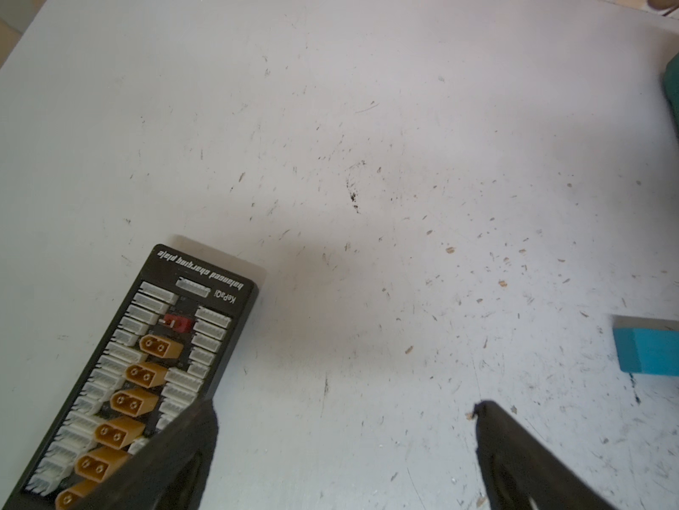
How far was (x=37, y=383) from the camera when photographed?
0.578 feet

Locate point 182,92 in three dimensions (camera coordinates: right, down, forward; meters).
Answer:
(-0.133, -0.128, 0.242)

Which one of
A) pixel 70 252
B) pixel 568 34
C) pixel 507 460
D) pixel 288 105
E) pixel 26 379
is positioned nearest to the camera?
pixel 507 460

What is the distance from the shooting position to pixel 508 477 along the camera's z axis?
78 mm

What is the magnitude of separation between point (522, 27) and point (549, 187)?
184mm

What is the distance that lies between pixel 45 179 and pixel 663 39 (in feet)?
2.046

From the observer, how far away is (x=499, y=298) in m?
0.214

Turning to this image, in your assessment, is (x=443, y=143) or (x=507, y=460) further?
(x=443, y=143)

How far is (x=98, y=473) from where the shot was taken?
0.473ft

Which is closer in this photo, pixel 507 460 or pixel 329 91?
pixel 507 460

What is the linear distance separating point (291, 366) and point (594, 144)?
329 mm

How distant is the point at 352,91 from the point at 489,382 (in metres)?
0.248

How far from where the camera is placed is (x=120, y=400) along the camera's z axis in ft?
0.507

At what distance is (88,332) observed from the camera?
186 mm

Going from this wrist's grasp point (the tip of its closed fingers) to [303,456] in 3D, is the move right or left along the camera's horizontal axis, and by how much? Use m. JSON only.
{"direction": "left", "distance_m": 0.024}

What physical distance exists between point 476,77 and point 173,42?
285 mm

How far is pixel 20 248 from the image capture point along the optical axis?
0.196m

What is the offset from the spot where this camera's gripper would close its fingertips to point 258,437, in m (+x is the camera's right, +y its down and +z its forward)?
(-0.052, 0.055, 0.082)

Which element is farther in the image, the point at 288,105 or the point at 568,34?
the point at 568,34

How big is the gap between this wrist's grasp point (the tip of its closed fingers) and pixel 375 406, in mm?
104

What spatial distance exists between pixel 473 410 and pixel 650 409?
13.3 cm

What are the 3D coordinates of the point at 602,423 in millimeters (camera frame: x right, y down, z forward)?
(184, 110, 195)

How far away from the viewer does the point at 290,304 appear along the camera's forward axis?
20.1cm

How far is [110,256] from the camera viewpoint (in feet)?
0.655

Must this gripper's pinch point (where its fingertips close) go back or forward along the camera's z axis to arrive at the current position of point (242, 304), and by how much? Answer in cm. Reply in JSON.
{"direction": "forward", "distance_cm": 8.5}

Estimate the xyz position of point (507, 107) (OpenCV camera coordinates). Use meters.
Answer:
(0.161, -0.132, 0.268)

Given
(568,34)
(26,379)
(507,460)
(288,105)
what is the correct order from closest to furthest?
(507,460)
(26,379)
(288,105)
(568,34)
